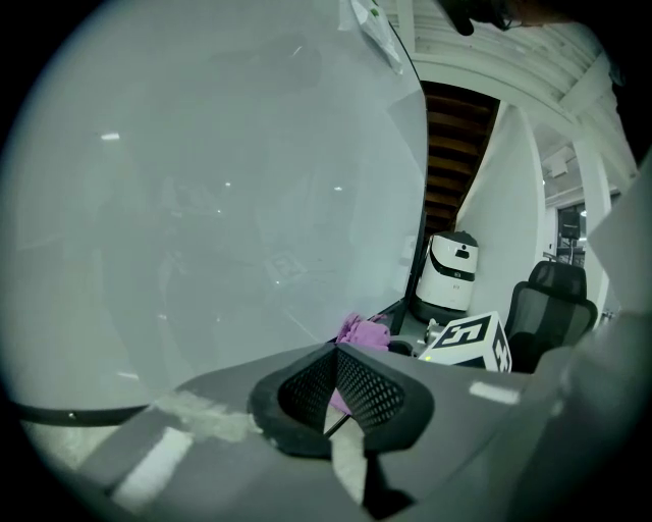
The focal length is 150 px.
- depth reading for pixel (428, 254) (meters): 1.64
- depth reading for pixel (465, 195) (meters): 1.65
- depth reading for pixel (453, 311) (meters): 1.40
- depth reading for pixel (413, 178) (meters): 0.37
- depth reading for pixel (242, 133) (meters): 0.09
